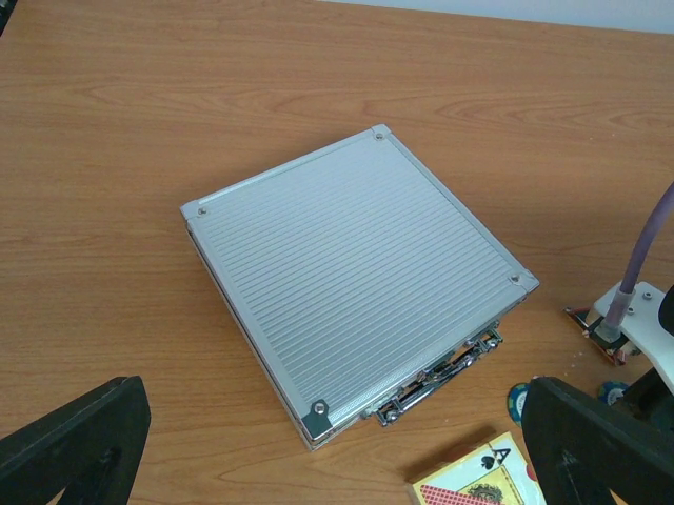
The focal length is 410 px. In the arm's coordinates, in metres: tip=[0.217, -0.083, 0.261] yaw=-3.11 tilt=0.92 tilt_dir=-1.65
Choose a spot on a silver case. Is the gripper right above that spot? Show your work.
Silver case: at (356, 274)
Spot straight below the gripper: (289, 448)
Error right in the image ≈ 0.039 m
Error up in the image ≈ 0.113 m
Image right, in the arm's axes = (cos(yaw), sin(yaw)) = (cos(-3.11), sin(-3.11)) = (-1.000, -0.032)
Image up, in the arm's axes = (-sin(yaw), cos(yaw)) = (0.032, -1.000)
Move = error right * image right + error up * image up = 0.039 * (-1.000, -0.032) + 0.113 * (0.032, -1.000) = (-0.035, -0.114) m
Goal = tip + move = (0.217, -0.083) + (-0.035, -0.114) = (0.182, -0.197) m
Length of the move = sqrt((-0.035)^2 + (-0.114)^2) = 0.119 m
Lined up (within 0.02 m)? 0.119 >= 0.02, so no
